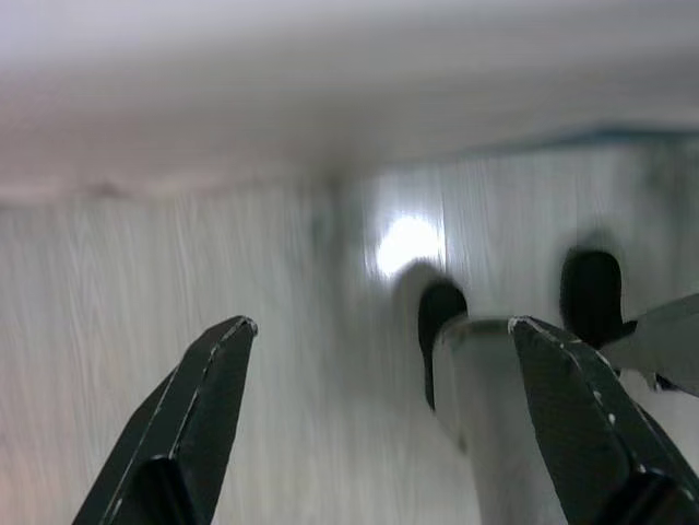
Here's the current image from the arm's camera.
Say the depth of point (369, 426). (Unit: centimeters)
61.6 cm or so.
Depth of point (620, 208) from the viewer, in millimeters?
Depth: 591 mm.
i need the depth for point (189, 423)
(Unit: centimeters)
I'd estimate 7.2 cm.
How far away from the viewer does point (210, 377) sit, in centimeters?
The camera is 8.2 cm from point (210, 377).
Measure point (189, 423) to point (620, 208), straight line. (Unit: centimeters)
Looks like 65.5 cm.
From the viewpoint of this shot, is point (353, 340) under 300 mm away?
No.
